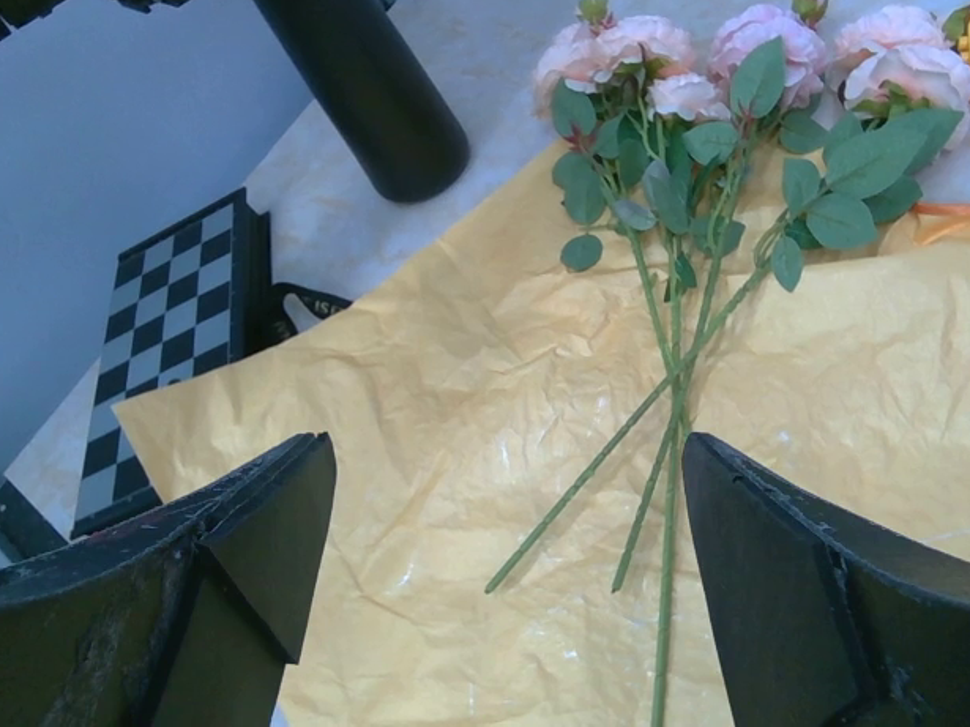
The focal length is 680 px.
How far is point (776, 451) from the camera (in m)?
0.383
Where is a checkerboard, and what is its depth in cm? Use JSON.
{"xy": [193, 300], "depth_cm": 60.3}
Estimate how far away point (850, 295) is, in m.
0.397
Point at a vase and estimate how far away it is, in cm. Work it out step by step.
Pixel: (379, 96)
Edges: (315, 100), (403, 41)
Apparent size = sqrt((403 - 315)**2 + (100 - 41)**2) = 106 px
Physical size ~ 8.3 cm
Depth = focal length * physical size / apparent size = 680 * 8.3 / 106 = 53.2 cm
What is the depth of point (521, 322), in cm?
49.7
